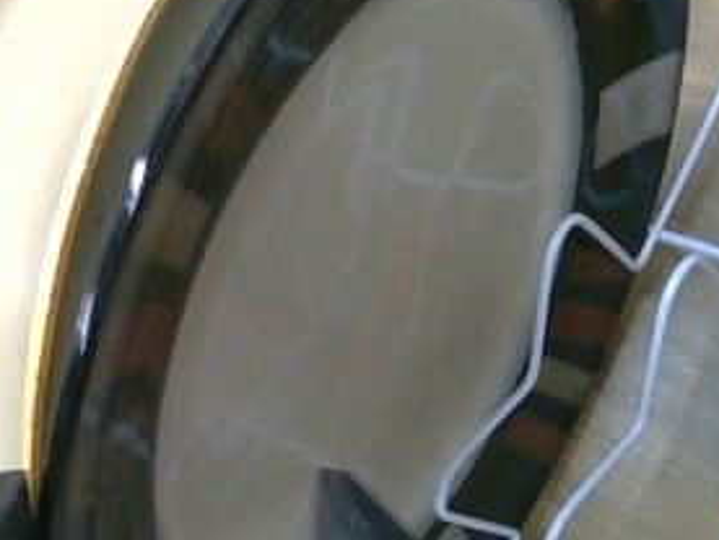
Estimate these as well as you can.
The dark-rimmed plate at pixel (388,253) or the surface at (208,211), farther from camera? The dark-rimmed plate at pixel (388,253)
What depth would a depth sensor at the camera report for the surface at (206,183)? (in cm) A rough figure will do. 15 cm
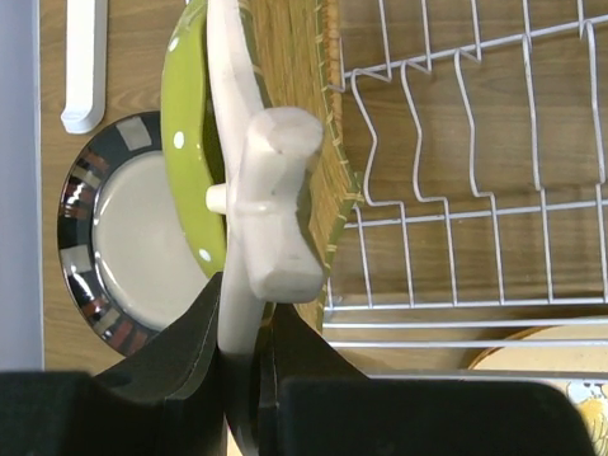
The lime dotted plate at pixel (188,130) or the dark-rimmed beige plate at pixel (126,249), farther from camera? The dark-rimmed beige plate
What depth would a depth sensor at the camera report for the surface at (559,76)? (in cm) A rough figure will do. 34 cm
